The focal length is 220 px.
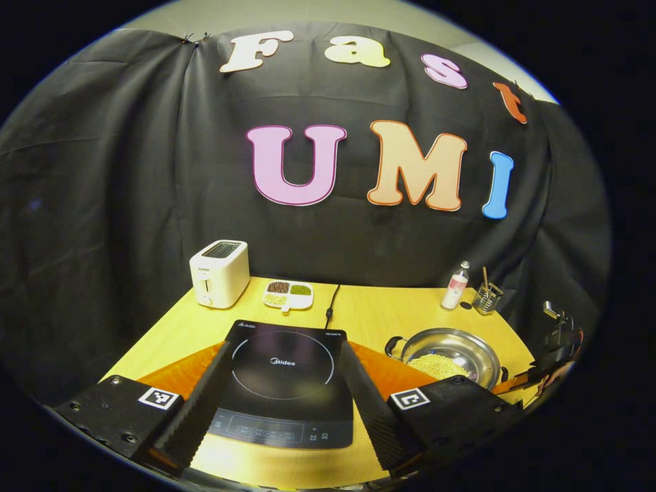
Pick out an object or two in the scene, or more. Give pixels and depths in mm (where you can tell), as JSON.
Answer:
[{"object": "small bottle", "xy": [455, 286], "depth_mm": 630}, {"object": "white divided dish", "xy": [288, 296], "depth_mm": 655}, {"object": "pot", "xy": [449, 354], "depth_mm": 420}, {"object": "cooktop", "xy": [283, 378], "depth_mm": 319}, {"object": "wire holder", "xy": [486, 298]}, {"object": "black cord", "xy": [329, 313]}]

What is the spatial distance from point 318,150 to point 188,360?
0.650 m

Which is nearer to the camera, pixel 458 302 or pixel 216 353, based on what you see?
pixel 216 353

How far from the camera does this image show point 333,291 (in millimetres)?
737

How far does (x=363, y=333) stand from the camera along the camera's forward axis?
1.767 ft

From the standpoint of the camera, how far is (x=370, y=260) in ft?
2.460

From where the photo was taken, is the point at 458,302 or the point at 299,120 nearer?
the point at 299,120

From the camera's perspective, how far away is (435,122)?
549 mm

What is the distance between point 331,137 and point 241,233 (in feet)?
1.546

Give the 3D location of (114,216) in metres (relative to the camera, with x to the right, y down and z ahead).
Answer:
(-0.641, -0.111, 0.419)

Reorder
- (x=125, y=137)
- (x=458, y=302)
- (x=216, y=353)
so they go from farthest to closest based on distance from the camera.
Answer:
1. (x=458, y=302)
2. (x=125, y=137)
3. (x=216, y=353)

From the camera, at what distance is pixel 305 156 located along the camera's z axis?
2.026 feet

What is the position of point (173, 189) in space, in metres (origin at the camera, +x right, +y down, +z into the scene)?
(-0.557, -0.247, 0.629)

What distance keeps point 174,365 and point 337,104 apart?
0.747 meters

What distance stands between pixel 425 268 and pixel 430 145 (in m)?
0.493

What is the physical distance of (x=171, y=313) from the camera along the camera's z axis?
467mm

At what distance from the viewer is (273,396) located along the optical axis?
27.4cm

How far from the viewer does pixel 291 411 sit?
0.249m
